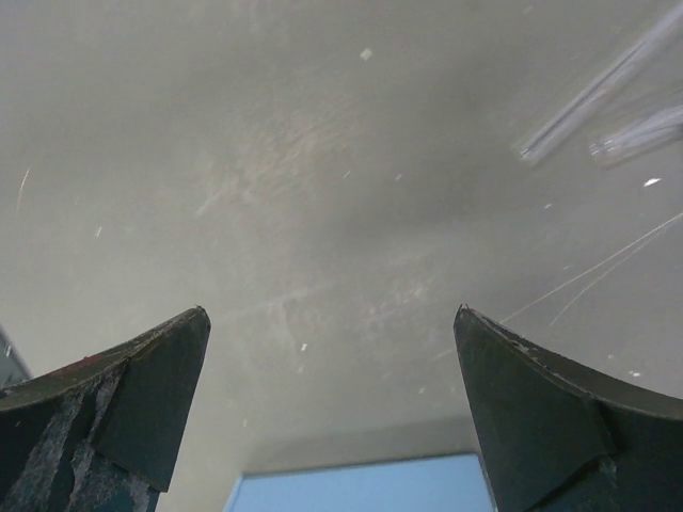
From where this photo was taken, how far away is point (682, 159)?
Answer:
Close to 21 centimeters.
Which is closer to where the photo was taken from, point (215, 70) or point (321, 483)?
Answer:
Closer: point (215, 70)
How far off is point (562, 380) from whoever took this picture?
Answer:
8 centimeters from the camera.
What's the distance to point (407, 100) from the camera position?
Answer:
Its depth is about 21 centimeters.
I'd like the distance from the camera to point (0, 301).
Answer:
It's 27 centimeters away.
